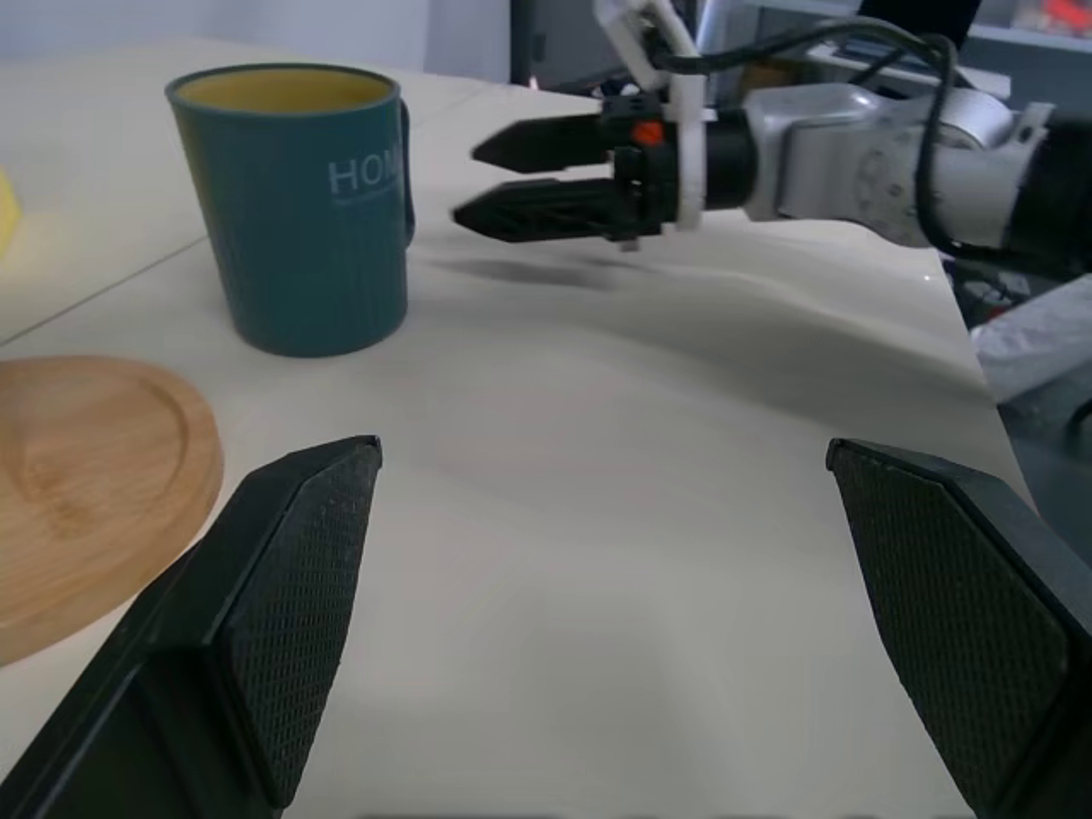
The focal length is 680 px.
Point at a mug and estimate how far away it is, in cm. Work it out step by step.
Pixel: (307, 205)
Opposite edges: (209, 231), (409, 173)
Size in pixels = √((409 - 209)² + (231 - 173)²) = 208 px
Real size ≈ 7.9 cm
Depth = focal length · real size / size in pixels = 680 · 7.9 / 208 = 25.8 cm
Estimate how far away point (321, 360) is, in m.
0.280
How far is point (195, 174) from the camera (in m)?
0.240
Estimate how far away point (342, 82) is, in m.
0.269
